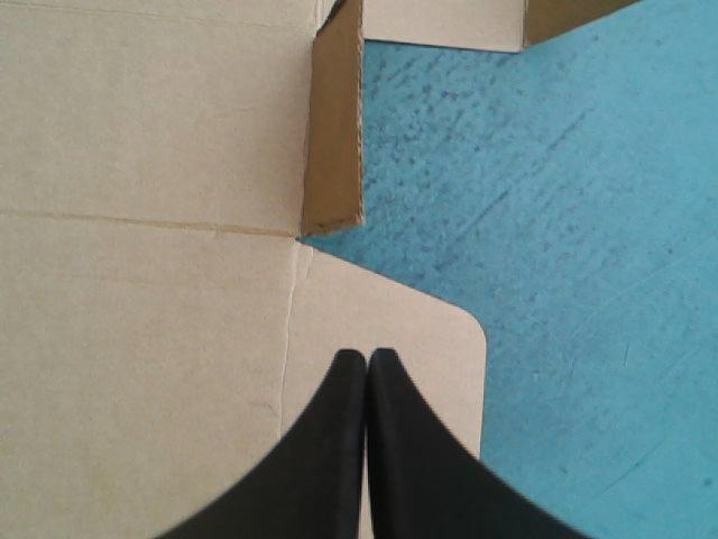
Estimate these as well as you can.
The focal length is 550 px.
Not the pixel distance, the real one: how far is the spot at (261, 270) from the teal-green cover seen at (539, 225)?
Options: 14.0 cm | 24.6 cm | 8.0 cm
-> 14.0 cm
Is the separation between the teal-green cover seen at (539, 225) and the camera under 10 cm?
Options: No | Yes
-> No
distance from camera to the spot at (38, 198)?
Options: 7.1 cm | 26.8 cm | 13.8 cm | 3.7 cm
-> 26.8 cm
